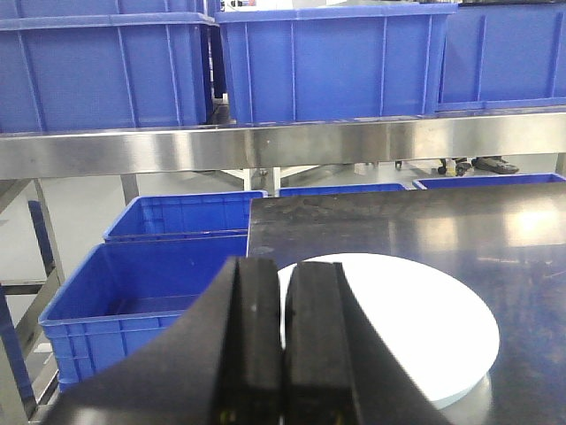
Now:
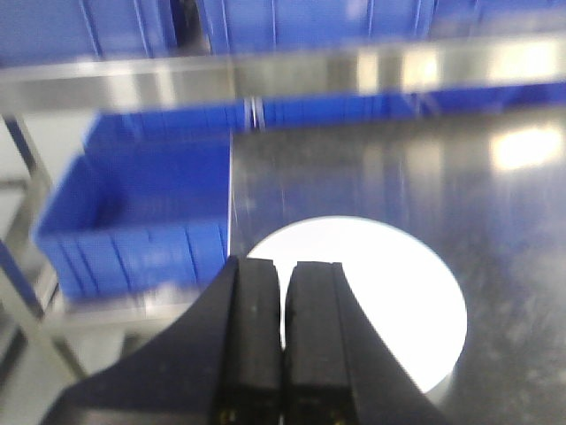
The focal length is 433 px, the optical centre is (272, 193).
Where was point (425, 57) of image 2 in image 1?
[434, 129]
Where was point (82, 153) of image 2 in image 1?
[102, 243]
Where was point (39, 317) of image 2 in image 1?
[31, 413]
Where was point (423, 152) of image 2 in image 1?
[439, 213]
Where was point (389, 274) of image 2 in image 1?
[412, 304]
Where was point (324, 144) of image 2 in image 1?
[340, 206]
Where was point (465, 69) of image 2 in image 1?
[473, 142]
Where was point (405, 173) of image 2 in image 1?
[422, 227]
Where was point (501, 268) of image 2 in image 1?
[532, 302]
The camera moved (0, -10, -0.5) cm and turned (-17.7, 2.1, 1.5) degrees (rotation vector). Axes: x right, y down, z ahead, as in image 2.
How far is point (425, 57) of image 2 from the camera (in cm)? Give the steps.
Same point in image 1: (434, 129)
Lens distortion: small
Without the rotation = (434, 129) rotated by (17.7, -2.1, -1.5) degrees = (428, -22)
Parallax in y = -22 - 57 = -79 px
Pixels from centre = -22 - 193 = -215 px
Depth = (focal length * move down - pixels from centre * move ahead) / parallax = (433 * (-10) - (-215) * (-0.5)) / (-79) = (-4330 - 107.5) / (-79) = -4437.5 / (-79) = 56.2 cm
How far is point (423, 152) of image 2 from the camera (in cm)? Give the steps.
Same point in image 1: (439, 213)
Lens distortion: small
Without the rotation = (439, 213) rotated by (17.7, -2.1, -1.5) degrees = (425, 73)
Parallax in y = 73 - 152 = -79 px
Pixels from centre = 73 - 193 = -120 px
Depth = (focal length * move down - pixels from centre * move ahead) / parallax = (433 * (-10) - (-120) * (-0.5)) / (-79) = (-4330 - 60) / (-79) = -4390 / (-79) = 55.6 cm
